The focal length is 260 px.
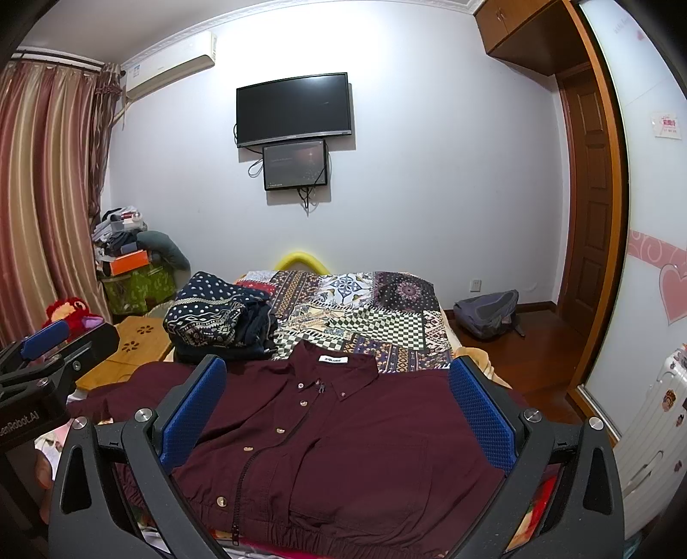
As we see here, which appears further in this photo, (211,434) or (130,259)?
(130,259)

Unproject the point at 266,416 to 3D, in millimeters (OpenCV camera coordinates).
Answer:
(-117, 221, 406)

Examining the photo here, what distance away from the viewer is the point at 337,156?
150.5cm

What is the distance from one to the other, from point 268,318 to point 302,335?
0.102 metres

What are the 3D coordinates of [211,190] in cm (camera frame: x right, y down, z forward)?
(-84.5, -66.1, 159.7)

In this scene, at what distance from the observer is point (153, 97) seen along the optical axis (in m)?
1.322

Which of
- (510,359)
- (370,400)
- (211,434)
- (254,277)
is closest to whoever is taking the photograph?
(211,434)

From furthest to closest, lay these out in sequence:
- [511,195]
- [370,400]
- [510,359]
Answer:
[511,195] > [510,359] > [370,400]

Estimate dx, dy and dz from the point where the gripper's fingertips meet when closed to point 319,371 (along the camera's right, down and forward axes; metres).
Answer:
(-0.034, 0.144, 0.416)

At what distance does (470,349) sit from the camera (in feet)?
1.868

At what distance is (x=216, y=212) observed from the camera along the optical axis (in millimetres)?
1650

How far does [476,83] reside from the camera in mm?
1237

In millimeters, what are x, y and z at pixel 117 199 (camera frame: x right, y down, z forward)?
(-1843, -739, 1603)

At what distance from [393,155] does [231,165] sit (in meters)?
1.053

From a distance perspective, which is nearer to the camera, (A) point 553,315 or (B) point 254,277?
(B) point 254,277

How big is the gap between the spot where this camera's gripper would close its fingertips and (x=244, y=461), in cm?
23.9

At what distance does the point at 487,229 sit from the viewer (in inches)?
63.24

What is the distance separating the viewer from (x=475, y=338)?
1.532 m

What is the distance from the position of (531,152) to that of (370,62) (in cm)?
131.3

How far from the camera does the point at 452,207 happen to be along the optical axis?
62.00 inches

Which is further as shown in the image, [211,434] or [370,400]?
[370,400]

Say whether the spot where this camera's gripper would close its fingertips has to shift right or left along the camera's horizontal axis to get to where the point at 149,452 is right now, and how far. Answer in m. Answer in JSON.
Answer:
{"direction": "left", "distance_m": 0.052}

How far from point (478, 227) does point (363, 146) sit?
944mm

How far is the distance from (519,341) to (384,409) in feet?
5.225

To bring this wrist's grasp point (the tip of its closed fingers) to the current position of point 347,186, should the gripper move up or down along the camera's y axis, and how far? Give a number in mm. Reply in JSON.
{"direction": "up", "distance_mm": 657}

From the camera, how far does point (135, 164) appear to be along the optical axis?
4.961 feet

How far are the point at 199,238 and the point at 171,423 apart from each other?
1.924m
